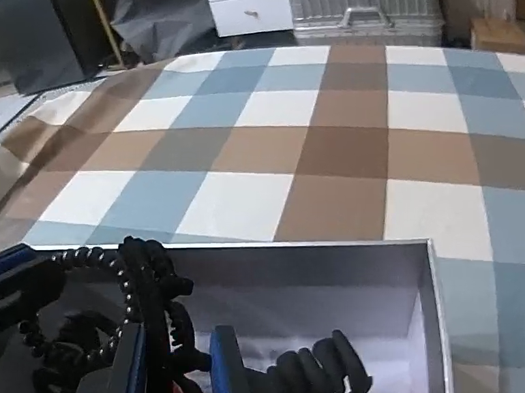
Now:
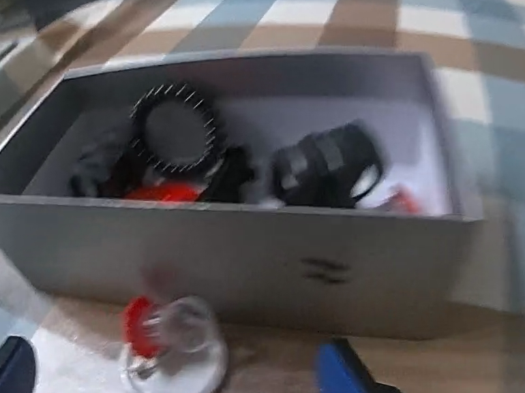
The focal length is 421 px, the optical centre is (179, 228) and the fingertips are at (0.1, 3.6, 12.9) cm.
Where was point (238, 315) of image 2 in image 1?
out of view
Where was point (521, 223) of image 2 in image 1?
out of view
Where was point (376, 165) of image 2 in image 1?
[362, 383]
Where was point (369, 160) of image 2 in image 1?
[355, 383]
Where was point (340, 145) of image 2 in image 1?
[323, 364]
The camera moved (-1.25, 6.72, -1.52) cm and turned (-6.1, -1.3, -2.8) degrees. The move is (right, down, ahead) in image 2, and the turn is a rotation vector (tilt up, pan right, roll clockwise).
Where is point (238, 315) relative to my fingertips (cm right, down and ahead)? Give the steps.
In image 1: out of view, so can't triangulate
Estimated depth ≈ 15.3 cm
Right of the camera = (x - centre x) · depth / focal length = (238 - 179) · 15.3 / 421 = 2.1 cm
Down from the camera = (y - centre y) · depth / focal length = (315 - 228) · 15.3 / 421 = 3.2 cm
From the fingertips = (right, down, depth) - fingertips = (2.1, 3.2, 15.3) - (0.1, 3.6, 12.9) = (2.0, -0.4, 2.4) cm
If I closed now, would that point be between the fingertips? no
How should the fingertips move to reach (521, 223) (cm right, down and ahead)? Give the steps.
In image 1: out of view, so can't triangulate
Estimated depth ≈ 14.5 cm
Right of the camera ≈ 15.6 cm
Down from the camera ≈ -0.2 cm
From the fingertips = (right, down, depth) - fingertips = (15.6, -0.2, 14.5) - (0.1, 3.6, 12.9) = (15.5, -3.8, 1.6) cm
If I closed now, would that point be between the fingertips? no
